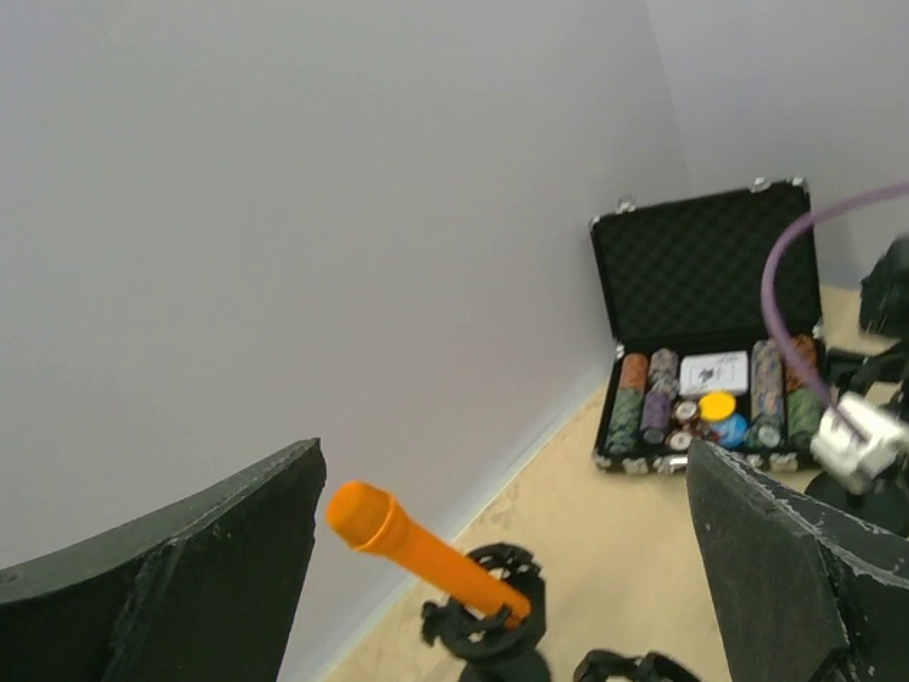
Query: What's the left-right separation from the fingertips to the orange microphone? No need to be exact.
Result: Left 12 cm.
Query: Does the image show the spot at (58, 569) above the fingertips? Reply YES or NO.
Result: NO.
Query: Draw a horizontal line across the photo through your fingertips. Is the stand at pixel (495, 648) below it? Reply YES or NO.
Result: YES.
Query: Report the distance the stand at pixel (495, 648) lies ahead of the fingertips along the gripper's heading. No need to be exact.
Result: 7 cm.
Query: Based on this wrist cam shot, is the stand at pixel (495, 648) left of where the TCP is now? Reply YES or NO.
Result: YES.
